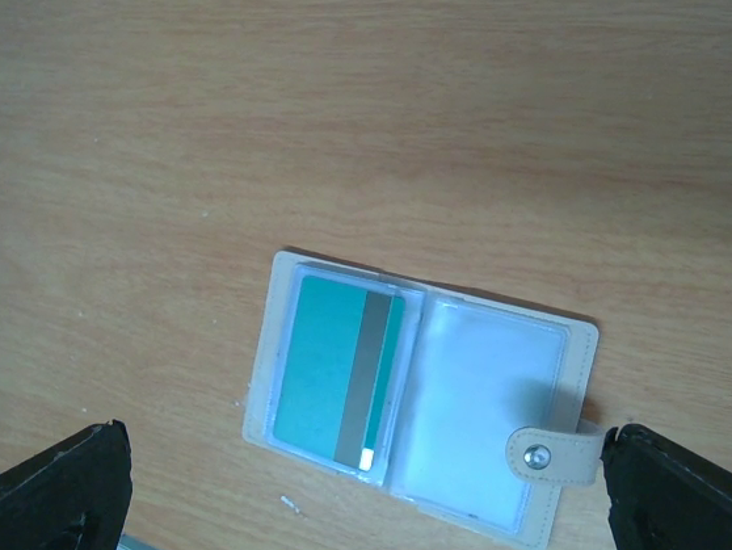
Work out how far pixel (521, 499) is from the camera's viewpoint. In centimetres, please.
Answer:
Its depth is about 22.5 cm.
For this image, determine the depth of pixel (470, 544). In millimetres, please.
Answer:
Pixel (470, 544) sits about 237 mm away.
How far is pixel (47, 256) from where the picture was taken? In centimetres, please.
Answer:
33.8 cm or so.
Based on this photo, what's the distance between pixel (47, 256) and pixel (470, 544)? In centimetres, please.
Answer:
About 31.0 cm apart.
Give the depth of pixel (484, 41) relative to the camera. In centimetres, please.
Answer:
Approximately 23.4 cm.
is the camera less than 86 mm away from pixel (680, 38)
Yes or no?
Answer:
No.
